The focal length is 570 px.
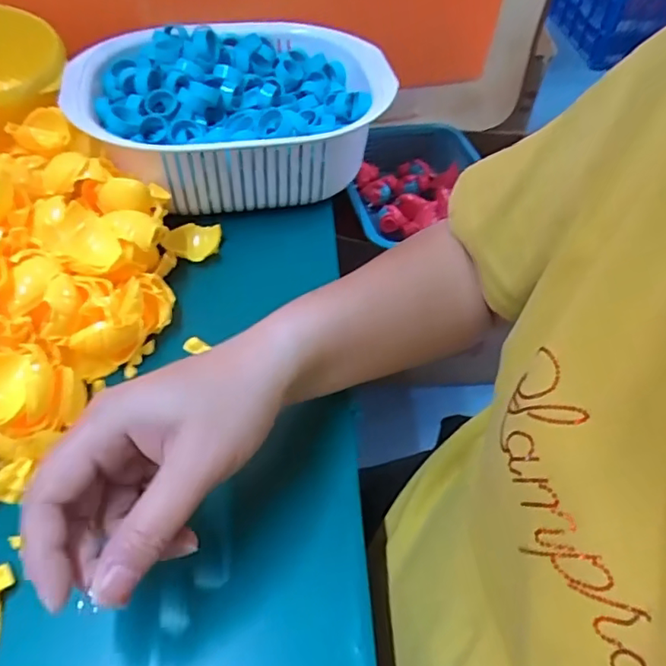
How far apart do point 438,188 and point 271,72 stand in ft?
1.99

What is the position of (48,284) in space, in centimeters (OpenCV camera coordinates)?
(-17.3, -3.0, 34.7)

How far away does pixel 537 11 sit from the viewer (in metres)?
1.05

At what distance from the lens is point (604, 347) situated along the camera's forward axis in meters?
0.23

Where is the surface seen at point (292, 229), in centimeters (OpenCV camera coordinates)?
(-3.5, -8.8, 48.1)

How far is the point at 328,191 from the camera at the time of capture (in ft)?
1.62

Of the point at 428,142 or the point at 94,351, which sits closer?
the point at 94,351

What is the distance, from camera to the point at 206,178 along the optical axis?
0.44 m

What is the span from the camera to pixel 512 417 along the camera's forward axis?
0.857 ft

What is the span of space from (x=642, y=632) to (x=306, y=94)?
18.54 inches

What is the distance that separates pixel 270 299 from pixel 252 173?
10.0cm

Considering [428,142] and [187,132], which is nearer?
[187,132]

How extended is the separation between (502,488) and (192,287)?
0.27m

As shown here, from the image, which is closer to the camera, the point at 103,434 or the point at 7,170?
the point at 103,434

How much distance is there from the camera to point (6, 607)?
0.961ft

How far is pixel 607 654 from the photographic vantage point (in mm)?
215

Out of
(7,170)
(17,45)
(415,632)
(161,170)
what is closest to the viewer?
(415,632)

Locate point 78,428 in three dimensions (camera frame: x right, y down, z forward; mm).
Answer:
(-105, 39, 237)

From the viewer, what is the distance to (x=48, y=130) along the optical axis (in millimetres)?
434

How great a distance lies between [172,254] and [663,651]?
37.2 cm

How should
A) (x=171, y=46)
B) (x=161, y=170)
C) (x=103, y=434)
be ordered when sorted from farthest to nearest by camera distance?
(x=171, y=46), (x=161, y=170), (x=103, y=434)

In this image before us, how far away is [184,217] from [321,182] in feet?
0.39

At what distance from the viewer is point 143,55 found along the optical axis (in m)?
0.48
